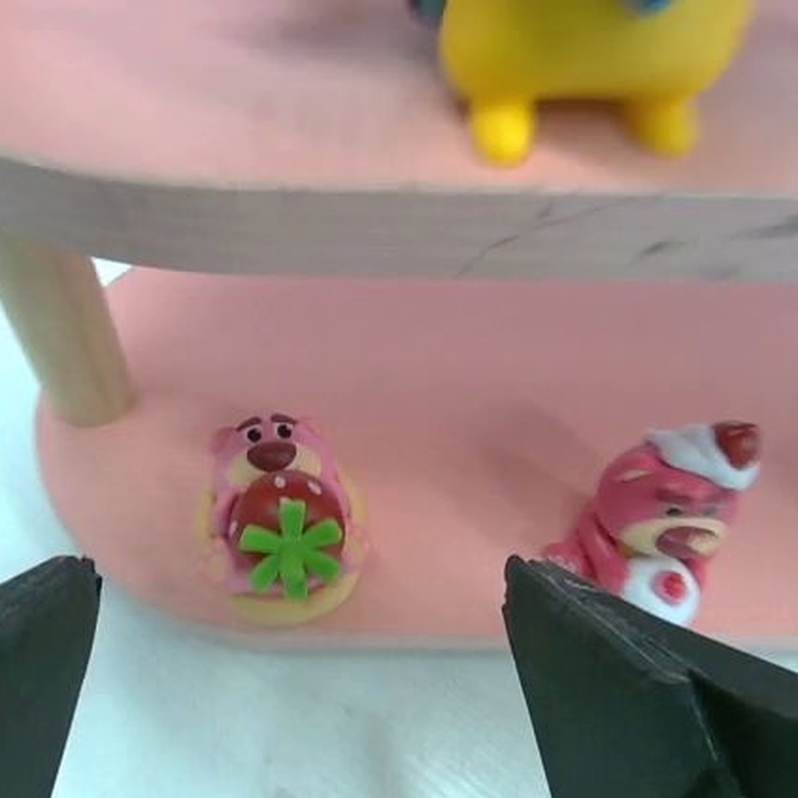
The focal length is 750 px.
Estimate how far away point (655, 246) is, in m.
0.09
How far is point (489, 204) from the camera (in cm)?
8.7
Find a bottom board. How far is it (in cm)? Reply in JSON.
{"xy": [478, 404], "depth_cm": 27.0}
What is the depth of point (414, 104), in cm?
8.9
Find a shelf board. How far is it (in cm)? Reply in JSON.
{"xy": [234, 136], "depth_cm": 8.7}
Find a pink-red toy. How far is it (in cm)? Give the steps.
Pixel: (661, 510)
Opposite edges: (603, 474), (727, 530)
Size in pixels = √((727 - 603)² + (530 - 474)²) = 136 px
Physical size ≈ 3.6 cm
Distance from the camera = focal length × physical size / size in pixels = 750 × 3.6 / 136 = 19.9 cm
